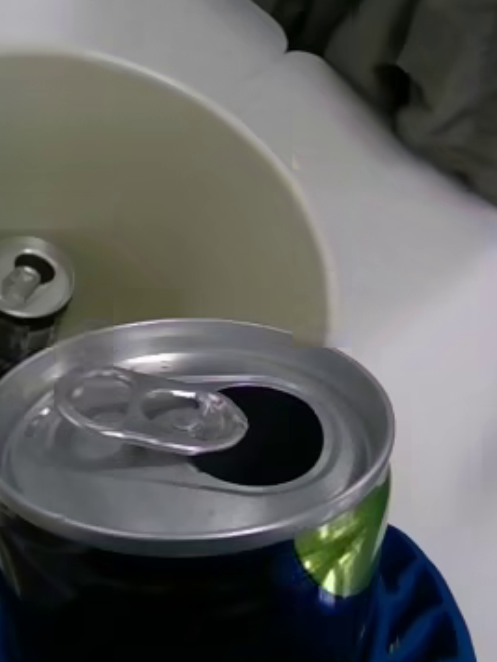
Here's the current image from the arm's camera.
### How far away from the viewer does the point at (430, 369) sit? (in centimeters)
About 60.3 centimeters.

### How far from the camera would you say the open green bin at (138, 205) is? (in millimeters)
Somewhere near 365 millimeters.

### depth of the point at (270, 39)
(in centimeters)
I'd estimate 72.1 centimeters.

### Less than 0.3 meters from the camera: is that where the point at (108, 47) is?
no

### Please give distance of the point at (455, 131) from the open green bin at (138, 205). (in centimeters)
It's about 39.3 centimeters.

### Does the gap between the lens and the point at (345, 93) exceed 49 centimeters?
yes

